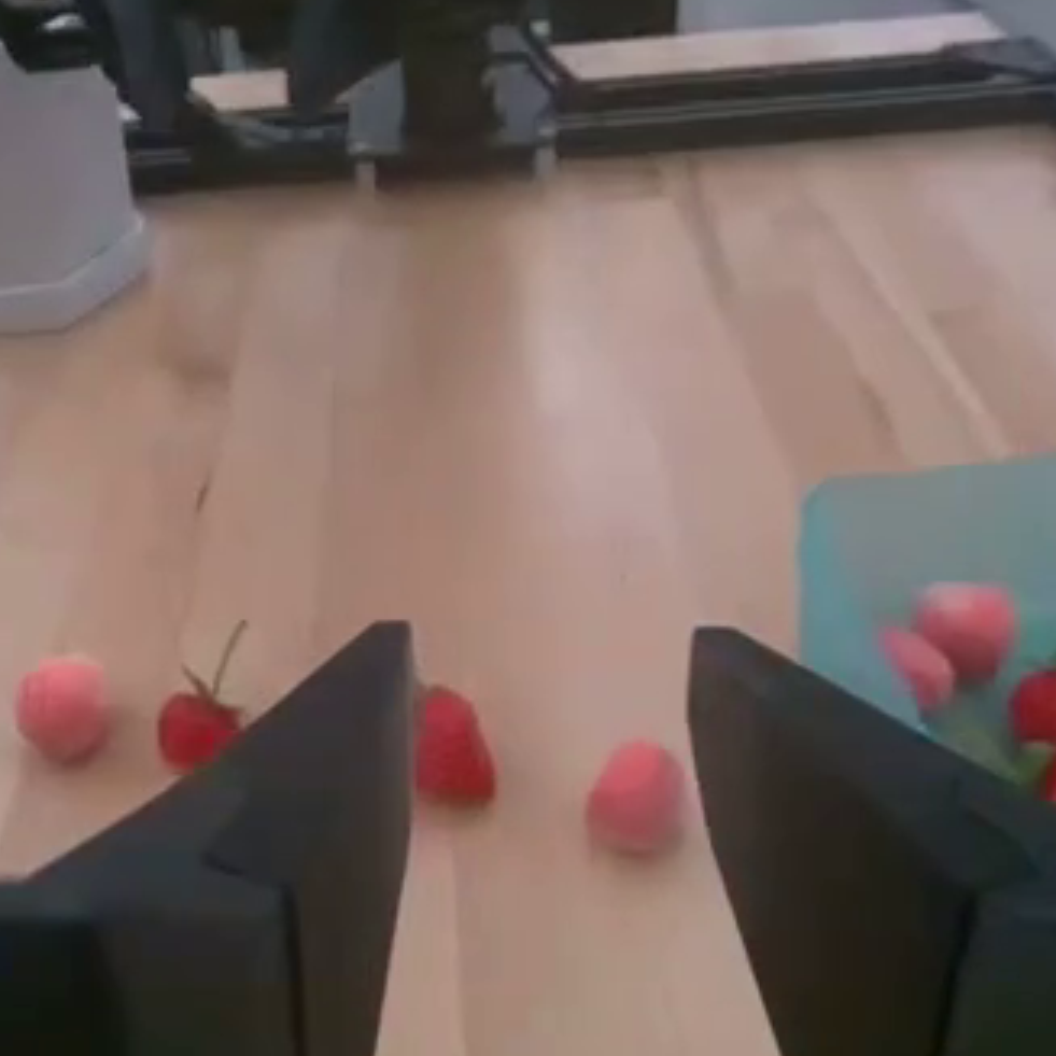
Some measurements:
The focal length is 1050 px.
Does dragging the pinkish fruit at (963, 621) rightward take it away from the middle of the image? yes
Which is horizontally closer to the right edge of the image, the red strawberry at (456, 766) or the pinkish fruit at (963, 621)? the pinkish fruit
